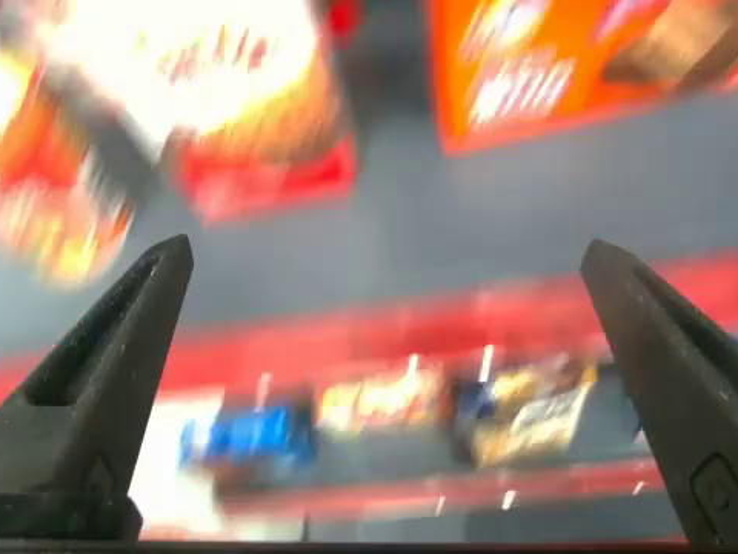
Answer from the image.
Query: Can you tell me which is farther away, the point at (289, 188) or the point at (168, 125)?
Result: The point at (289, 188)
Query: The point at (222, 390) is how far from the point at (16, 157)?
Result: About 156 mm
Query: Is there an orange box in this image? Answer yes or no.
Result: Yes
